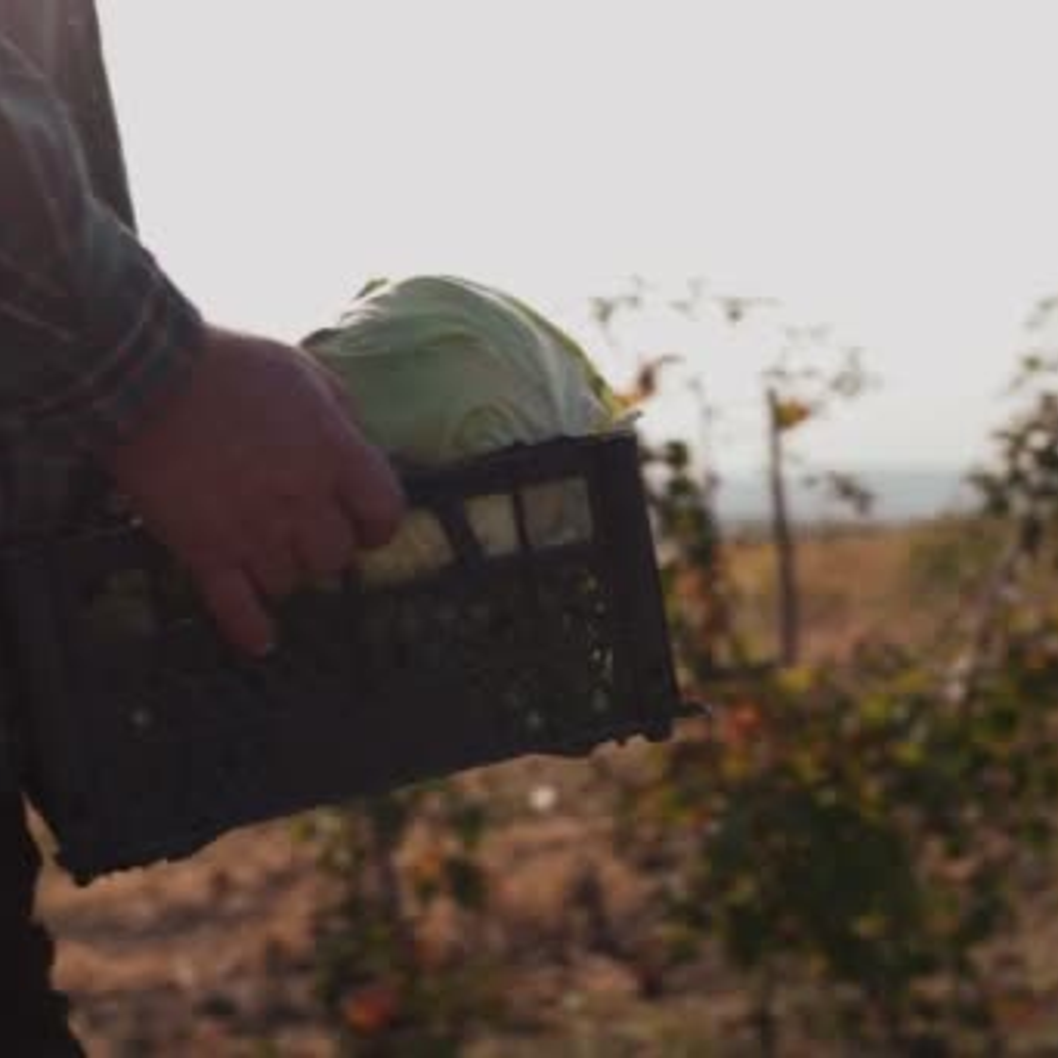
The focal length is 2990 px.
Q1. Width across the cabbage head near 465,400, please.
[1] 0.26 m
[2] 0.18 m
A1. [2]

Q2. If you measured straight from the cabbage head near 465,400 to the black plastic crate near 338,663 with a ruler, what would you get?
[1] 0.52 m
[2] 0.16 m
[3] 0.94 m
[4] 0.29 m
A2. [2]

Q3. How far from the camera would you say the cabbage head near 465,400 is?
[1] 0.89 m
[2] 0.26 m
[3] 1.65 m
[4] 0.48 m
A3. [3]

